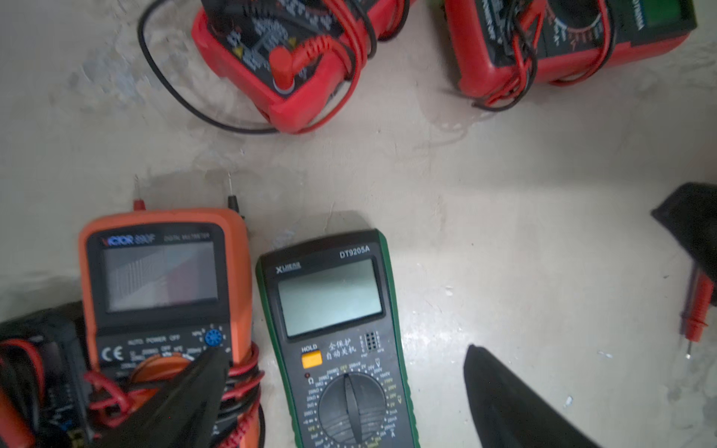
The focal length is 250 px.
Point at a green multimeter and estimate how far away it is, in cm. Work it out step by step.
Pixel: (329, 295)
Opposite edges: (277, 357), (399, 337)
Size in pixels = √((399 − 277)² + (357 − 337)²) = 124 px
Actual size ≈ 7.8 cm
Distance = focal length × actual size ÷ size in pixels = 250 × 7.8 ÷ 124 = 15.7 cm
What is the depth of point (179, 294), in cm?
13.1
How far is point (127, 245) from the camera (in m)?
0.128
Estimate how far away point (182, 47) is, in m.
0.169
